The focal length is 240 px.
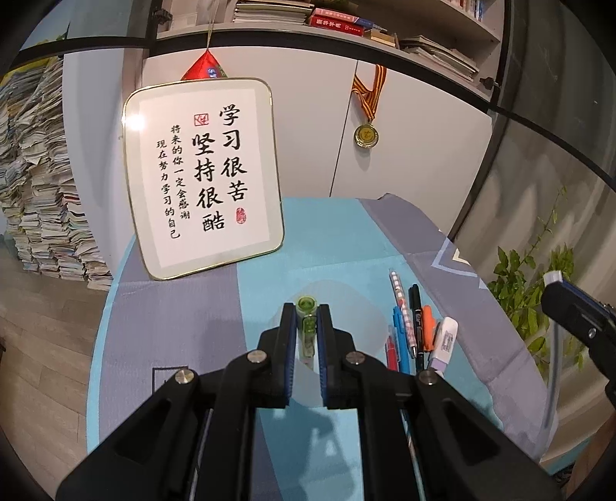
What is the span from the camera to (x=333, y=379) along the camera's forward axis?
6.9cm

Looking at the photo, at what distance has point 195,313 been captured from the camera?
23.2 cm

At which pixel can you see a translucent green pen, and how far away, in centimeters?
(307, 323), 11.6 centimeters

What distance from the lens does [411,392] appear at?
0.061 m

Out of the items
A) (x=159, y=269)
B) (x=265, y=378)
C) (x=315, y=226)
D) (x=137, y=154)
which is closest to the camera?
(x=265, y=378)

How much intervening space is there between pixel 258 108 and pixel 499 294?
2.096 ft

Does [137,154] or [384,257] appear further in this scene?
[384,257]

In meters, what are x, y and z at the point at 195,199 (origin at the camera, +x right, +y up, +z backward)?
(-0.134, 0.062, -0.252)

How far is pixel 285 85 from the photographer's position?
1.441ft

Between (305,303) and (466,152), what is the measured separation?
0.801 meters

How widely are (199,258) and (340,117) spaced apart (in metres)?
0.466

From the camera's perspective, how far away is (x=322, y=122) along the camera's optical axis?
0.516 m

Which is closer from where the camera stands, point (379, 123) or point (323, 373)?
point (323, 373)

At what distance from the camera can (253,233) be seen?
300mm

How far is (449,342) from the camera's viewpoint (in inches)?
9.00

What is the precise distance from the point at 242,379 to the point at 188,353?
0.575 ft

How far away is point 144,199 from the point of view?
8.60 inches

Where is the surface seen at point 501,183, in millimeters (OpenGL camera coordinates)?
(712, 251, -629)
